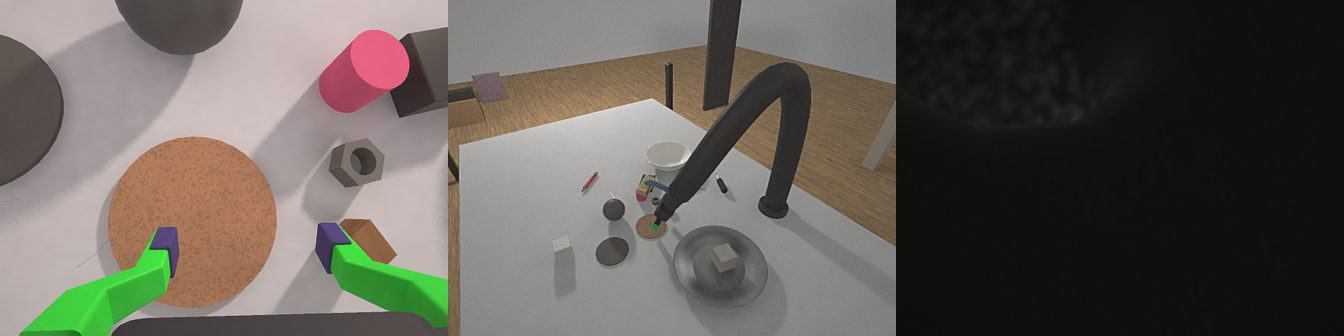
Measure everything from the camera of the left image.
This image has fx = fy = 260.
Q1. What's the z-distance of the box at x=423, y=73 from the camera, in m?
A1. 0.153 m

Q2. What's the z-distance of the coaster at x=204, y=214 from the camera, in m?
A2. 0.143 m

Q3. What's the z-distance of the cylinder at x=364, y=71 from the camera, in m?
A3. 0.138 m

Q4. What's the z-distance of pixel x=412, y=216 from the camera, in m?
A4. 0.166 m

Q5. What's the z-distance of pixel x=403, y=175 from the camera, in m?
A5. 0.170 m

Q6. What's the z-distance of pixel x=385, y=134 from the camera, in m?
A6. 0.173 m

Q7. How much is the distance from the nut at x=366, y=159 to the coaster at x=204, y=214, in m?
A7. 0.105 m

